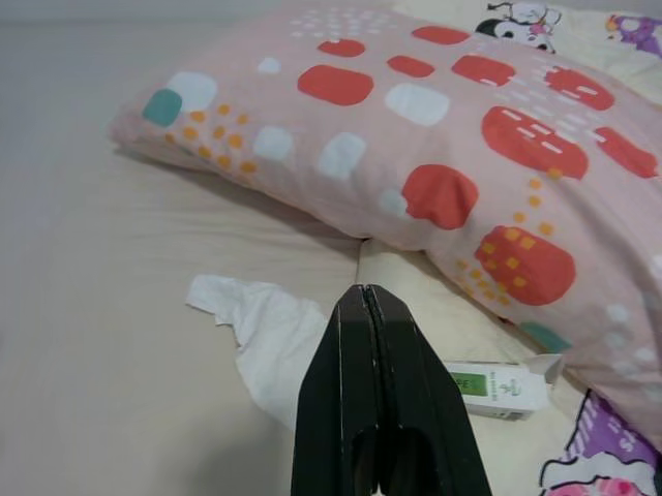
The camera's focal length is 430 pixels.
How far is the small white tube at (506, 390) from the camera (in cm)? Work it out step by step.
Actual span ≈ 4.3 cm
Opposite edges: (504, 362), (508, 419)
Span in the image = √((508 - 504)² + (419 - 362)²) = 57 px
Distance = focal length × actual span / span in the image = 430 × 4.3 / 57 = 32.4 cm
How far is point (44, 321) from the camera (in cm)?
39.6
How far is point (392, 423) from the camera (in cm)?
6.8
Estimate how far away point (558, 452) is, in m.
0.33
